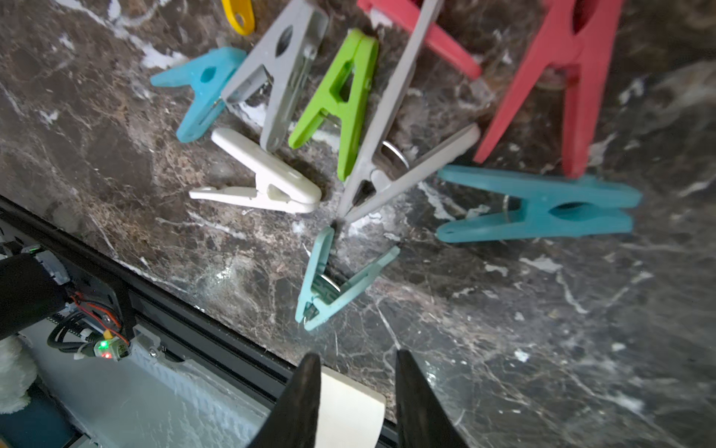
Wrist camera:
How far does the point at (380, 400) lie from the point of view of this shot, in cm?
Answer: Roughly 15.4 cm from the viewpoint.
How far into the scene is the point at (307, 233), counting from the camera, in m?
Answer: Roughly 0.133 m.
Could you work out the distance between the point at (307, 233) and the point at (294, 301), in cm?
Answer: It comes to 4.8 cm.
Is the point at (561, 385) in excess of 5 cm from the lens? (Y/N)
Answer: Y
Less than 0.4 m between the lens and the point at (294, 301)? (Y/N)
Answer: Y
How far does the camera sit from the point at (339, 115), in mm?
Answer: Depth: 95 mm.
